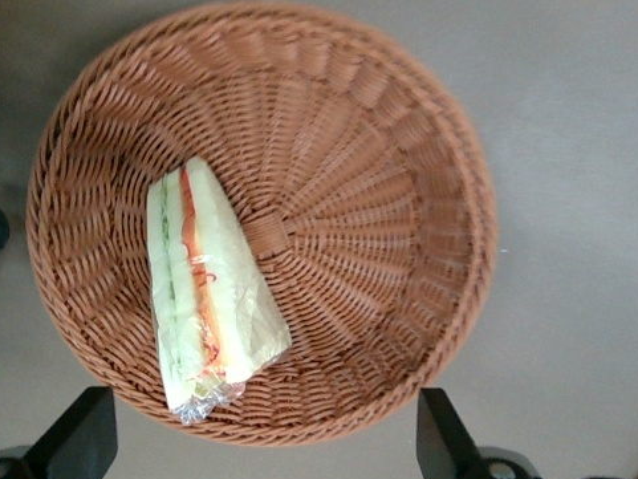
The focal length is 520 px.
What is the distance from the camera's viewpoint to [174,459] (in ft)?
1.427

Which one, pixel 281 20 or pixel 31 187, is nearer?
pixel 281 20

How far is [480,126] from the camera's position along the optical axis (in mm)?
351

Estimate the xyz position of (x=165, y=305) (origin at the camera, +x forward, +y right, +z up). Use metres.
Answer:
(0.292, -0.088, -0.038)

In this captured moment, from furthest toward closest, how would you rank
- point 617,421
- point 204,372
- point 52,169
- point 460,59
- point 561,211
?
point 617,421 → point 561,211 → point 460,59 → point 52,169 → point 204,372

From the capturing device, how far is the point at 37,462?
0.366ft

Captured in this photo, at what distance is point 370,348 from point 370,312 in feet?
0.086

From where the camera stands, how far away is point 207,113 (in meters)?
0.333

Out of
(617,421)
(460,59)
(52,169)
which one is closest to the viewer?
(52,169)

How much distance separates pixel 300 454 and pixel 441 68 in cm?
32.3

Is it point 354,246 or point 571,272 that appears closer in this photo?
point 354,246

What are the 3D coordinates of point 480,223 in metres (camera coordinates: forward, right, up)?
(0.317, 0.099, 0.010)

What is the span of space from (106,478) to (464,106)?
0.418 metres

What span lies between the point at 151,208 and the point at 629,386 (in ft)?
1.292

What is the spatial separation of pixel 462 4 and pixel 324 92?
104 millimetres

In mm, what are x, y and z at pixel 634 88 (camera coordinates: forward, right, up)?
(346, 212, 102)

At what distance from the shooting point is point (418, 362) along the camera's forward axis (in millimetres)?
348

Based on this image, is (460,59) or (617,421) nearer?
(460,59)

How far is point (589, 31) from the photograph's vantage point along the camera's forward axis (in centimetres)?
33.4

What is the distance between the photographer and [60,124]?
29.5 centimetres

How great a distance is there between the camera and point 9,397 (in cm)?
41.4

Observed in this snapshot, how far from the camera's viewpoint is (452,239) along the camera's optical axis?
33.5 centimetres

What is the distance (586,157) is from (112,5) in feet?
1.097
